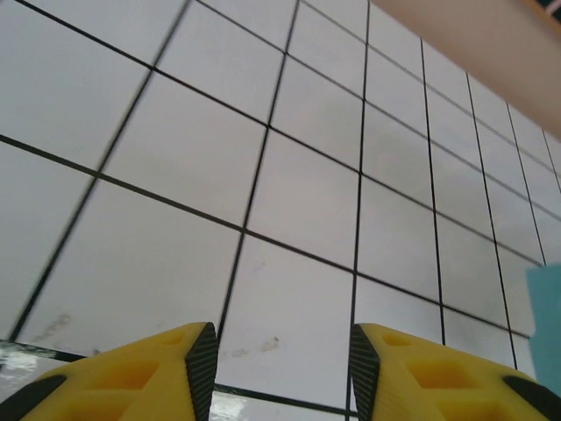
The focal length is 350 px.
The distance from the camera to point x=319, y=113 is 33.3 centimeters.
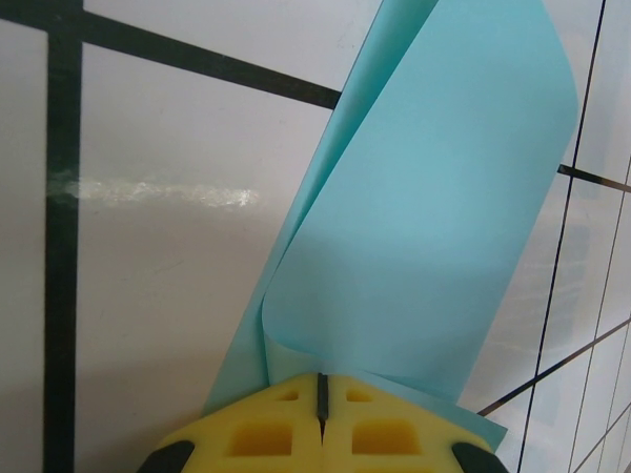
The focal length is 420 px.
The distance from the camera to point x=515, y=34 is 13.1 centimeters.
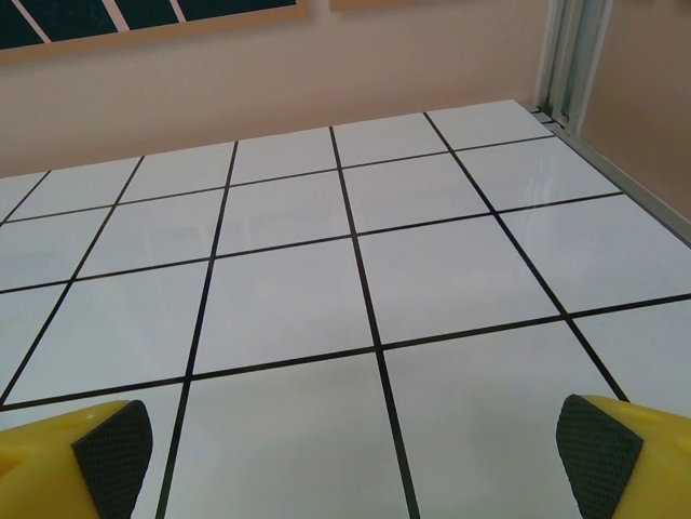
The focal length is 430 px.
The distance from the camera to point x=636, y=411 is 7.8 centimeters.
